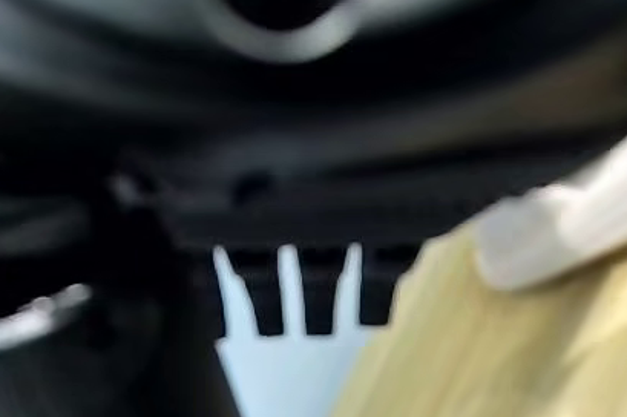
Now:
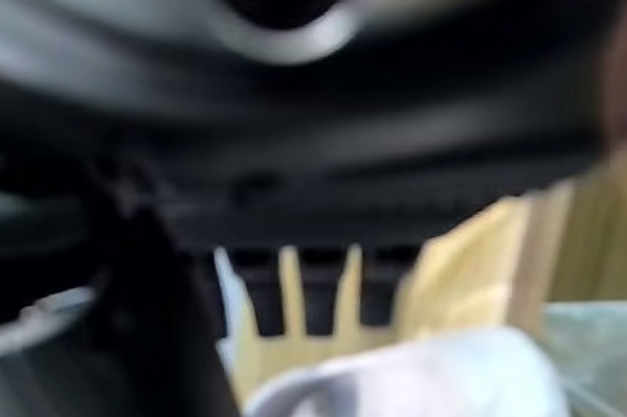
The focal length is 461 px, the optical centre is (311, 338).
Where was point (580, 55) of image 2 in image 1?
on the gripper
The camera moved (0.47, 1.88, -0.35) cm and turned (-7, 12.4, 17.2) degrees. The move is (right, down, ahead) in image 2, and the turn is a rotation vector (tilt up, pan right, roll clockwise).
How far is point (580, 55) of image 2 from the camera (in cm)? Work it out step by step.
Match in image 1: it moves with the camera, so can't triangulate
Depth: about 4.7 cm
